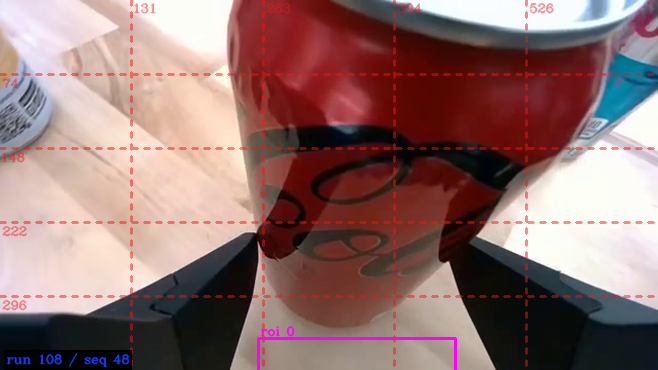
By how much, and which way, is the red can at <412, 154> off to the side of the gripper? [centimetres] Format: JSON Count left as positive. {"left_cm": -0.3}
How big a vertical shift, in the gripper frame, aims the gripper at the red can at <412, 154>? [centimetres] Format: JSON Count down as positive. {"down_cm": -4.2}
